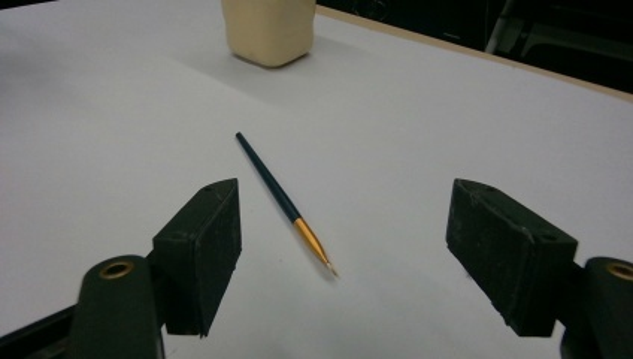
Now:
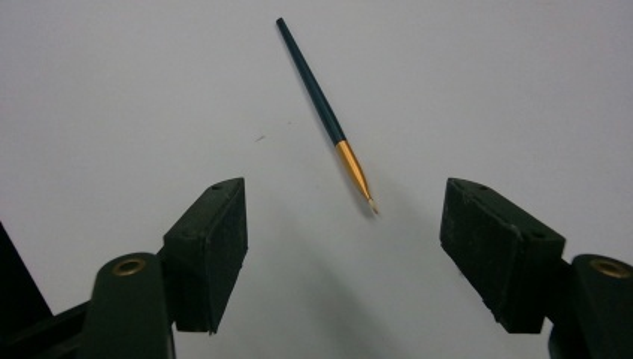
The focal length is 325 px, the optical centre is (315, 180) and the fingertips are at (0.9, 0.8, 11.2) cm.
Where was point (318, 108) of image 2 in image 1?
[275, 194]
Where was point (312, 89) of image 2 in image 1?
[269, 181]
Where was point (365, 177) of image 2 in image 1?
[321, 245]
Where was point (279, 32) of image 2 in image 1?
[239, 142]
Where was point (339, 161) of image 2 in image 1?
[297, 235]
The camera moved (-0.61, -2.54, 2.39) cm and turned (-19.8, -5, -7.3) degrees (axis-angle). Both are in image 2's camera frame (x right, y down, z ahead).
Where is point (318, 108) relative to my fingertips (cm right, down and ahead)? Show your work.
Same point in image 1: (275, 194)
Lens distortion: small
With the camera's turn undone = (275, 194) rotated by (19.8, 5, 7.3) degrees = (308, 75)
Disparity in y = 75 - 108 = -33 px
Pixels from centre = 75 - 180 = -105 px
Depth = (focal length * move down - pixels from centre * move ahead) / disparity = (325 * (-2.54) - (-105) * 2.39) / (-33) = (-825.5 - (-250.95)) / (-33) = -574.55 / (-33) = 17.4 cm
Right of the camera = (x - centre x) * depth / focal length = (318 - 315) * 17.4 / 325 = 0.2 cm
Down from the camera = (y - centre y) * depth / focal length = (108 - 180) * 17.4 / 325 = -3.9 cm
From the fingertips = (right, down, depth) - fingertips = (0.2, -3.9, 17.4) - (0.9, 0.8, 11.2) = (-0.7, -4.7, 6.2) cm
Between the fingers? no
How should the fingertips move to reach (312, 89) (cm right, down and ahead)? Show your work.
Same point in image 1: (269, 181)
Lens distortion: small
With the camera's turn undone = (269, 181) rotated by (19.8, 5, 7.3) degrees = (304, 60)
Disparity in y = 60 - 89 = -29 px
Pixels from centre = 60 - 180 = -120 px
Depth = (focal length * move down - pixels from centre * move ahead) / disparity = (325 * (-2.54) - (-120) * 2.39) / (-29) = (-825.5 - (-286.8)) / (-29) = -538.7 / (-29) = 18.6 cm
Right of the camera = (x - centre x) * depth / focal length = (312 - 315) * 18.6 / 325 = -0.2 cm
Down from the camera = (y - centre y) * depth / focal length = (89 - 180) * 18.6 / 325 = -5.2 cm
From the fingertips = (right, down, depth) - fingertips = (-0.2, -5.2, 18.6) - (0.9, 0.8, 11.2) = (-1.1, -6.0, 7.4) cm
Between the fingers? no
